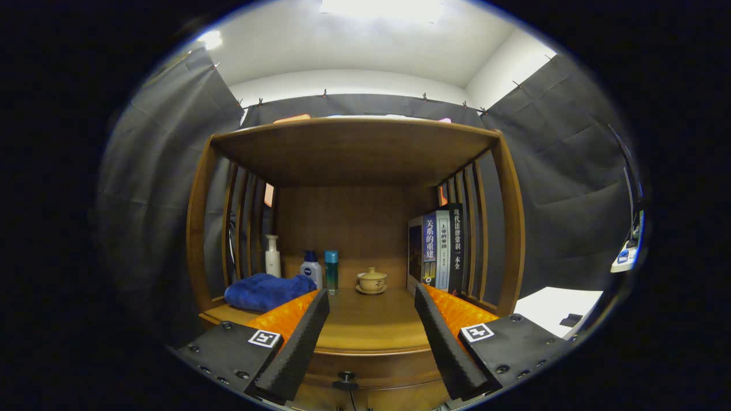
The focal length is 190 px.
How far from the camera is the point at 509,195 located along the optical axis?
0.228 meters

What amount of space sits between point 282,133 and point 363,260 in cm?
42.7

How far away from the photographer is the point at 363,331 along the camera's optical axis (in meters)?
0.235

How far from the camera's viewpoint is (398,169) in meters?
0.426

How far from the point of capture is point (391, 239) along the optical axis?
0.535m

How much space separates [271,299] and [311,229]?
301mm

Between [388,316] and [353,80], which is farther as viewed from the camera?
[353,80]

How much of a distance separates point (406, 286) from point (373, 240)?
18.8cm

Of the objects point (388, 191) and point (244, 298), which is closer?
point (244, 298)

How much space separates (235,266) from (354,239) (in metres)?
0.336

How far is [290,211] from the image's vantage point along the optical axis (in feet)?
1.802

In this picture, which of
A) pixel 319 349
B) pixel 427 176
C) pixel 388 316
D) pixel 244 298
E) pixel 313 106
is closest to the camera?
pixel 319 349

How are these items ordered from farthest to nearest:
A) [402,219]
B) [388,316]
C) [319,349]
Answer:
[402,219] > [388,316] > [319,349]

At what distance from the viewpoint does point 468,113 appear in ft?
4.009

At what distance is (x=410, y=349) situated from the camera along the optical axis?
174 millimetres

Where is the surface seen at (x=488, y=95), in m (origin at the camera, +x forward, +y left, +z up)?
(1.210, -1.170, 1.253)

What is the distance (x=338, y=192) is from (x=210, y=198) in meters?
0.809

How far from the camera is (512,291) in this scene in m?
0.187

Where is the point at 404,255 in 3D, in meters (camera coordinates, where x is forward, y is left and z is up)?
(0.524, -0.113, -0.168)

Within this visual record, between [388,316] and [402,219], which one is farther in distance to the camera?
[402,219]

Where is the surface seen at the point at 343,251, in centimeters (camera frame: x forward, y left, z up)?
(52.6, 6.3, -15.2)

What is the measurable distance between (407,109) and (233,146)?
1248 millimetres

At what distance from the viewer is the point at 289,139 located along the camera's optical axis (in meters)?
0.275
